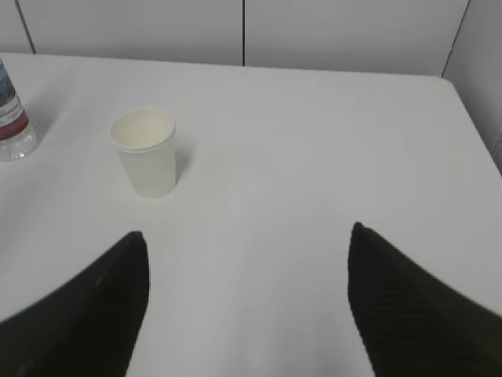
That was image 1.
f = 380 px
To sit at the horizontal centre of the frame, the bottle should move right.
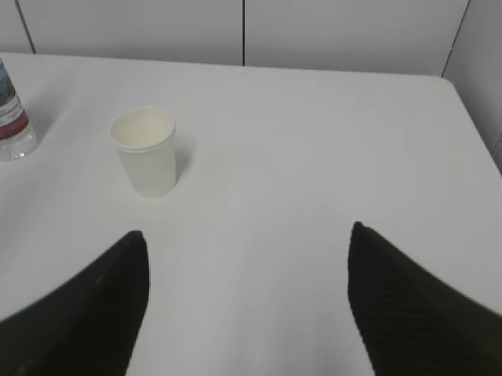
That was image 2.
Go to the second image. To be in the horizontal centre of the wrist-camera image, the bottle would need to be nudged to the right.
